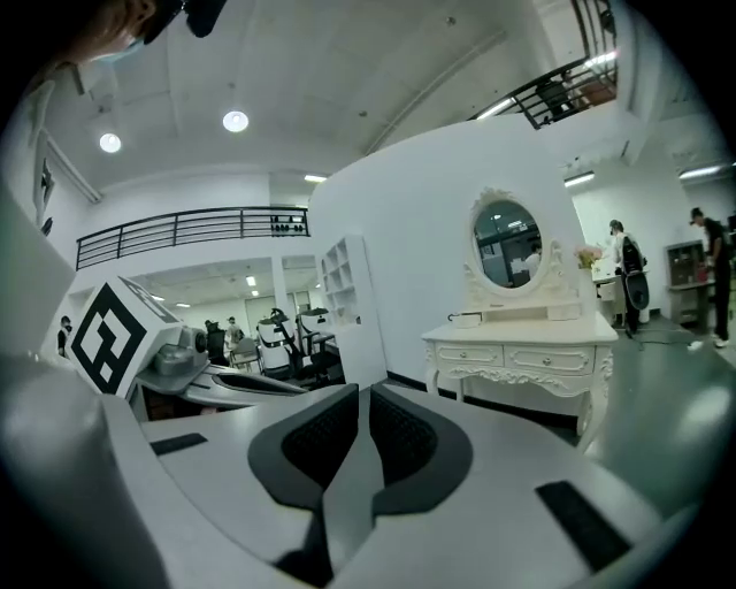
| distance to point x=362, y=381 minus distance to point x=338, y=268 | -34 cm |
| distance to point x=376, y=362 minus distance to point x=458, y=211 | 93 cm |
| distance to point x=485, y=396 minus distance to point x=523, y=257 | 26 cm |
